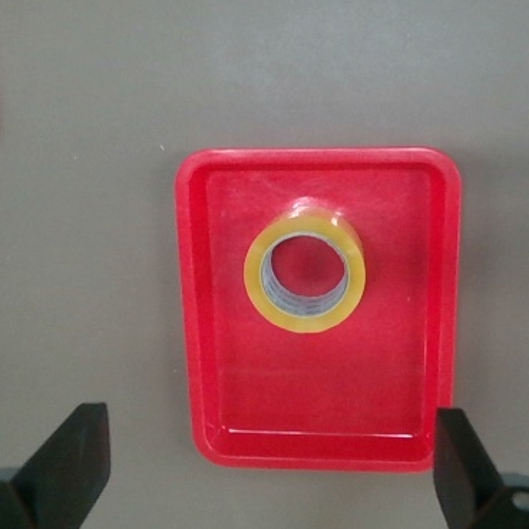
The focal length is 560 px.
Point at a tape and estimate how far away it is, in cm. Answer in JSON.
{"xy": [298, 313], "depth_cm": 52.2}
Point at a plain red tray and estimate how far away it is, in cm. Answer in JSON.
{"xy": [346, 396], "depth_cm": 58.5}
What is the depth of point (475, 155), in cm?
52.1
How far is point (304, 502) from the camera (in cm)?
61.6
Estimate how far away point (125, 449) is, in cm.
62.0
